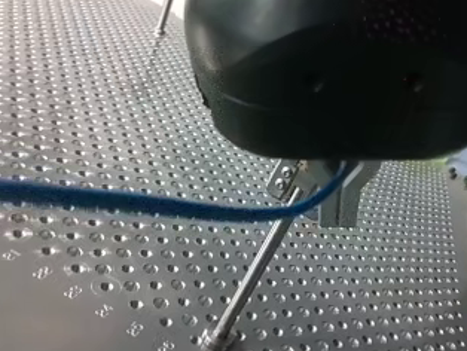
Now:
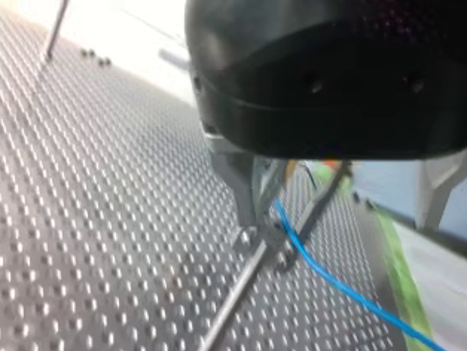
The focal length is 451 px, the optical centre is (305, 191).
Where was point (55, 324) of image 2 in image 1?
[130, 254]
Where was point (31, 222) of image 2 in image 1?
[125, 170]
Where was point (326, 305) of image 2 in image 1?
[394, 272]
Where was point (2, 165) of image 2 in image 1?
[107, 123]
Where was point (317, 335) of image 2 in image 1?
[378, 298]
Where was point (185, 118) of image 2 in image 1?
hidden
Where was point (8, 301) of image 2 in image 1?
[94, 230]
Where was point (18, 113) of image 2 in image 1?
[128, 81]
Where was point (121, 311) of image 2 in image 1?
[189, 251]
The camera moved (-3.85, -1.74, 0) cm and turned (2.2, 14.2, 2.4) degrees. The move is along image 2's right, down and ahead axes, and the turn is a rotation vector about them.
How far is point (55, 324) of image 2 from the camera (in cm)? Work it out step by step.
Same point in image 1: (130, 254)
Lens distortion: small
Corrected for the turn = (130, 254) rotated by (-2.2, -14.2, -2.4) degrees = (-14, 293)
Disparity in x = -14 - 55 = -69 px
Pixels from centre = -14 - 305 = -319 px
Depth = (focal length · move right - pixels from centre · move ahead) / disparity = (451 · (-3.85) - (-319) · 0) / (-69) = (-1736.35 - 0) / (-69) = -1736.35 / (-69) = 25.2 cm
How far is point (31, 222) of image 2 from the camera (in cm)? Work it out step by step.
Same point in image 1: (125, 170)
Lens distortion: small
Corrected for the turn = (125, 170) rotated by (-2.2, -14.2, -2.4) degrees = (-22, 197)
Disparity in x = -22 - 31 = -53 px
Pixels from centre = -22 - 305 = -327 px
Depth = (focal length · move right - pixels from centre · move ahead) / disparity = (451 · (-3.85) - (-327) · 0) / (-53) = (-1736.35 - 0) / (-53) = -1736.35 / (-53) = 32.8 cm
